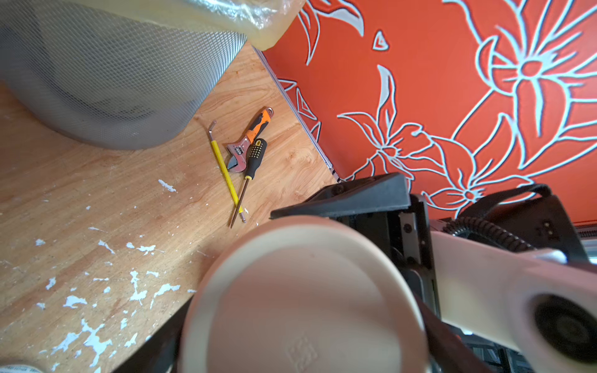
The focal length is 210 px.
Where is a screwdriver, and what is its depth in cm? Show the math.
Location: (258, 148)
Opposite edges: (231, 228), (261, 138)
Apparent size = sqrt((261 - 231)**2 + (228 - 138)**2) = 95 px
Physical size ~ 18.7 cm
Depth = focal length * physical size / apparent size = 210 * 18.7 / 95 = 41.3 cm
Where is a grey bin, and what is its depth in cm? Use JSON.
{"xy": [115, 78], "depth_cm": 21.0}
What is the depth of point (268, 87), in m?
0.564
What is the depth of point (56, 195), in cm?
25.3
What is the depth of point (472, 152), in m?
0.508
